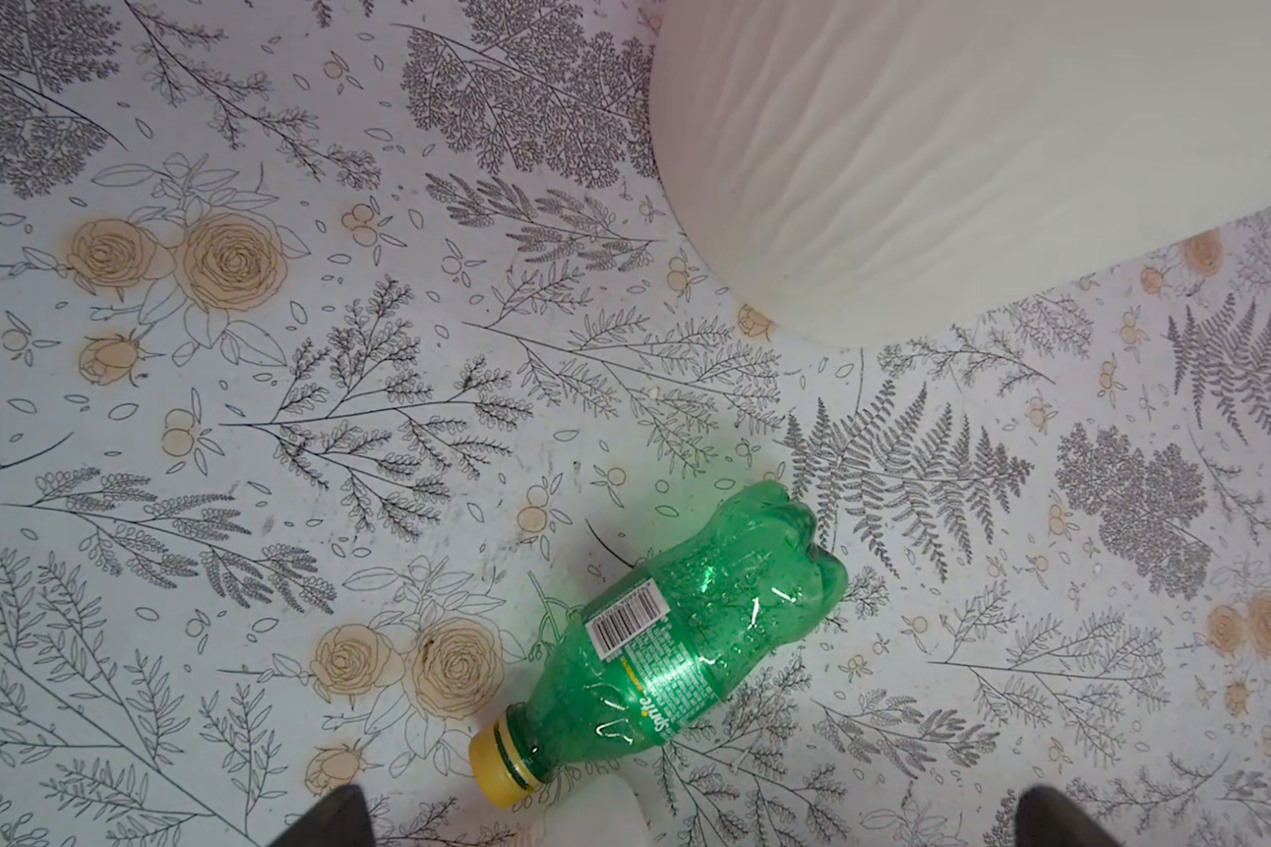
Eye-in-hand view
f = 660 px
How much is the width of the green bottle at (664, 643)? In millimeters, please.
~58 millimeters
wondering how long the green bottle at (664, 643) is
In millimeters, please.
~157 millimeters
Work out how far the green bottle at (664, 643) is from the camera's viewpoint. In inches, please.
~9.8 inches
